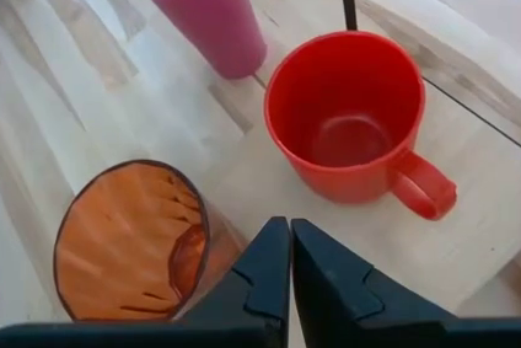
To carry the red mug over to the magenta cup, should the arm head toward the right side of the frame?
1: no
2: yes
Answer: 1
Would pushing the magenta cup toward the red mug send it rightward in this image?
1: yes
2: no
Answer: 1
